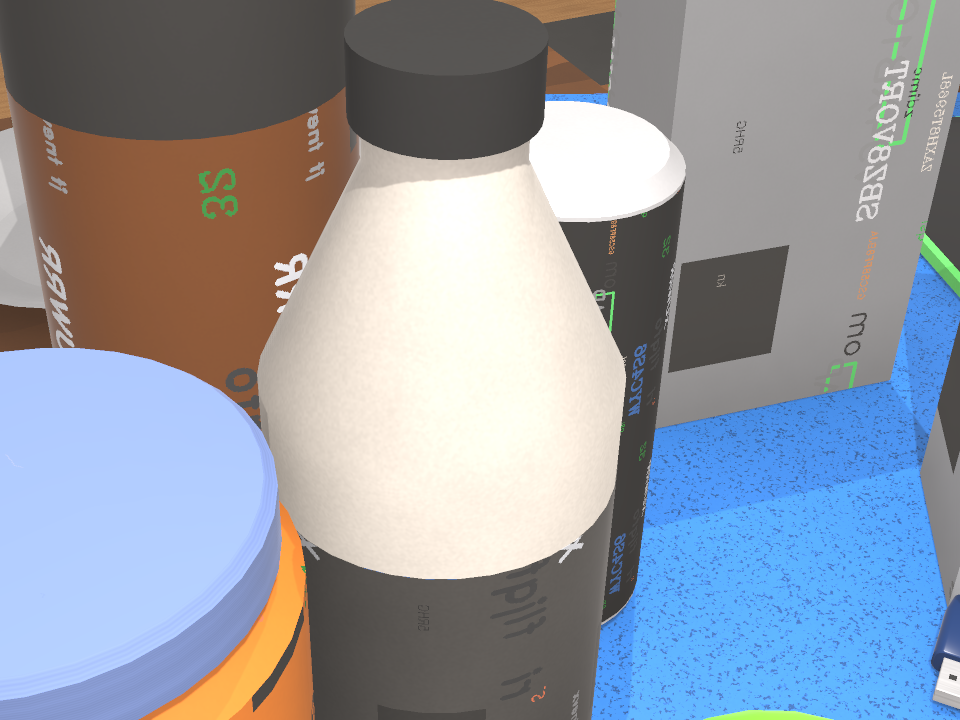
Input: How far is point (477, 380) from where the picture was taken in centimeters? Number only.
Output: 21.9
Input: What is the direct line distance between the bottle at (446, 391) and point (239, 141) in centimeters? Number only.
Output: 9.8
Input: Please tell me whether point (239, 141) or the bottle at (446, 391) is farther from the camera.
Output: point (239, 141)
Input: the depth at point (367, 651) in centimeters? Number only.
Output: 24.5
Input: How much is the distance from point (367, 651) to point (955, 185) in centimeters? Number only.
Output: 41.3
